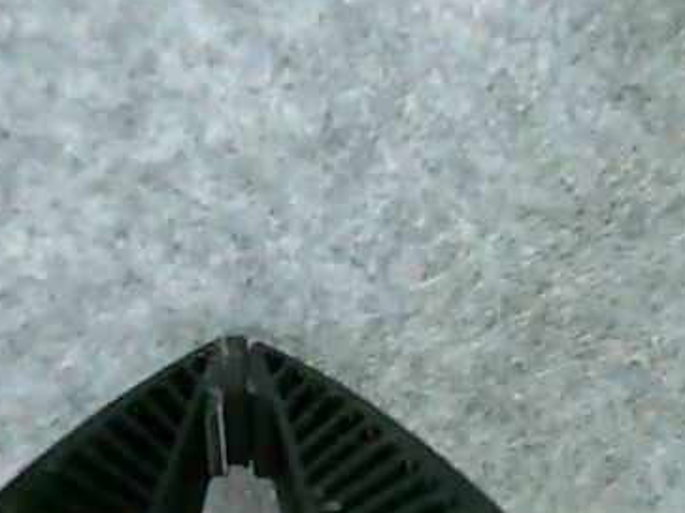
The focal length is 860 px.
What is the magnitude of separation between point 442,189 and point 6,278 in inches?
2.39

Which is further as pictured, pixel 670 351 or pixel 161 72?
pixel 670 351

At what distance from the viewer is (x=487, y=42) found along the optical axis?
0.117m

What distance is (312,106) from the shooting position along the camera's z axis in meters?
0.114

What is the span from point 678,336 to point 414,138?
2.18 inches

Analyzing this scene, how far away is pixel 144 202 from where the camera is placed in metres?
0.112

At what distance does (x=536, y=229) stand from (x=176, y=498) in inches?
2.53

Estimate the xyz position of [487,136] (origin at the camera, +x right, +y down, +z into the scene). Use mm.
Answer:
(20, -17, 121)

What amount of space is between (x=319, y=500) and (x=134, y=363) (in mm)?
38

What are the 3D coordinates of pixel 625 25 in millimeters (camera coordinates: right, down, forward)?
(39, -32, 121)

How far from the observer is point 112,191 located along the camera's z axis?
0.111 m

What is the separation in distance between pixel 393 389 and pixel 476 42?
0.051 m

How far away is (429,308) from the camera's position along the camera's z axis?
0.416 ft

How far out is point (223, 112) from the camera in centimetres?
11.1

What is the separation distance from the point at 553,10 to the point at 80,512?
8.7 centimetres

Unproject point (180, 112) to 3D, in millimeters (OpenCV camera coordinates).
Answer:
(-21, -19, 110)

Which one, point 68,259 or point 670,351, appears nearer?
point 68,259

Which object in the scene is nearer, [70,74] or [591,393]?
[70,74]

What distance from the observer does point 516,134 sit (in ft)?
0.401

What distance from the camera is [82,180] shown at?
10.9 cm

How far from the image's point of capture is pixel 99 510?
91 millimetres
